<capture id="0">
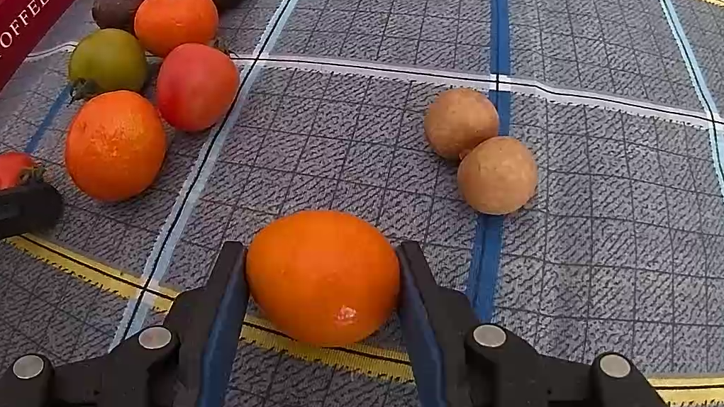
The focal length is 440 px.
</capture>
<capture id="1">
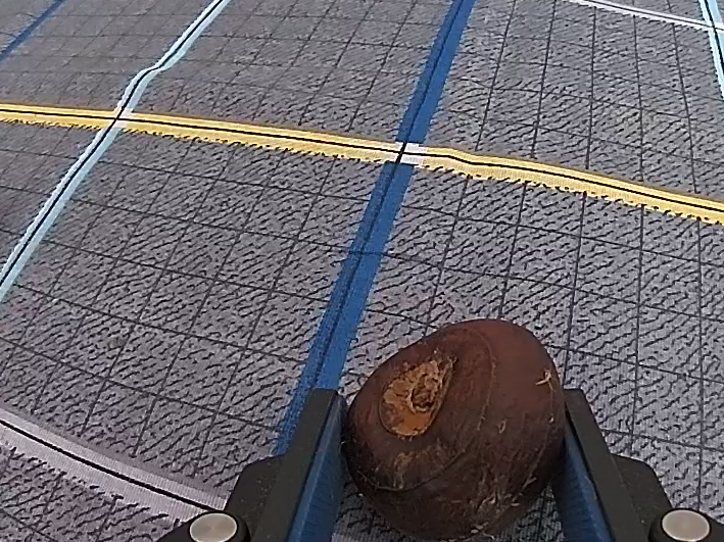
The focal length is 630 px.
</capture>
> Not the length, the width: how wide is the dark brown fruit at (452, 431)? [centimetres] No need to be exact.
4
